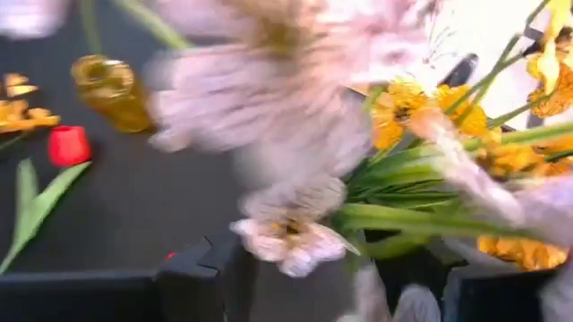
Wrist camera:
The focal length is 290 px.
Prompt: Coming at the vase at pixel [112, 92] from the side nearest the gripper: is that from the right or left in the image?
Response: Right

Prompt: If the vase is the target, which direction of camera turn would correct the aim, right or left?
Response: Left

